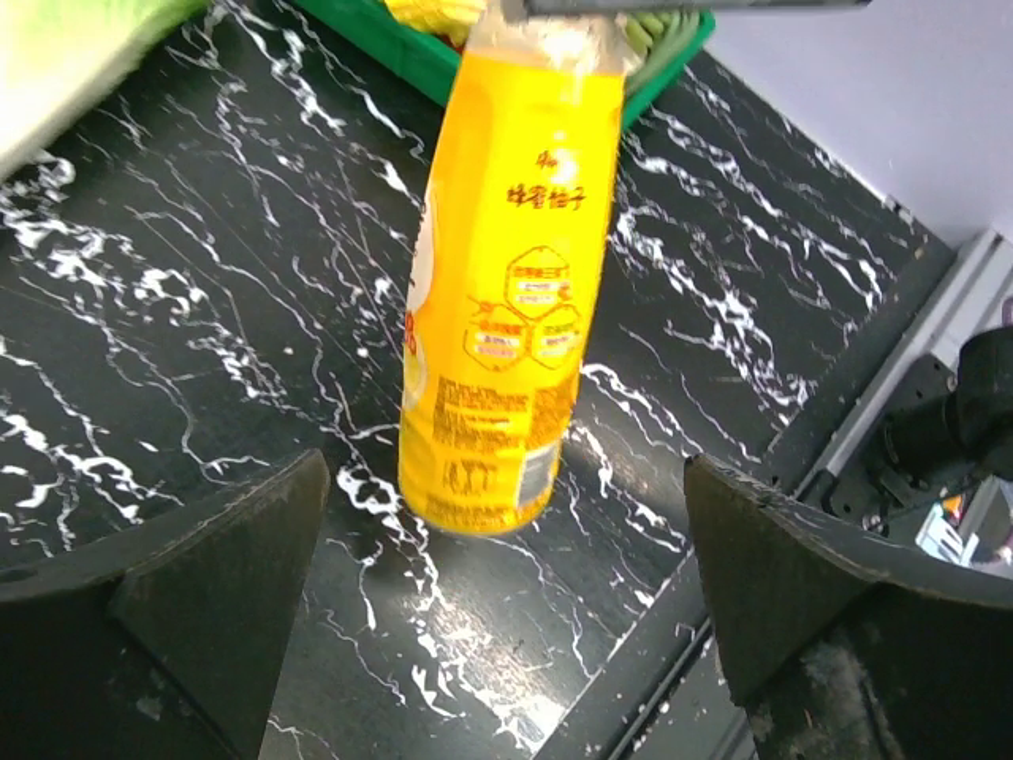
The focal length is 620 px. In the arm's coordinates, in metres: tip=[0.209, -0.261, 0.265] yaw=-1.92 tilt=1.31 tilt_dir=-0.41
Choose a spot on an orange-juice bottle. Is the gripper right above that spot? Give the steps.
Orange-juice bottle: pixel (518, 193)
Spot straight below the gripper: (408, 589)
Offset right in the picture ≈ 0.002 m
Offset up in the picture ≈ 0.079 m
Picture right, in the arm's axes = (cos(yaw), sin(yaw)) = (cos(-1.92), sin(-1.92)) = (-0.342, -0.940)
Picture up, in the arm's axes = (-sin(yaw), cos(yaw)) = (0.940, -0.342)
Move = offset right * picture right + offset up * picture up = 0.002 * (-0.342, -0.940) + 0.079 * (0.940, -0.342) = (0.074, -0.029) m
Target = tip + move = (0.209, -0.261) + (0.074, -0.029) = (0.283, -0.290) m
Distance to move = sqrt(0.074^2 + (-0.029)^2) = 0.079 m
Lined up (within 0.02 m)? 0.079 >= 0.02, so no
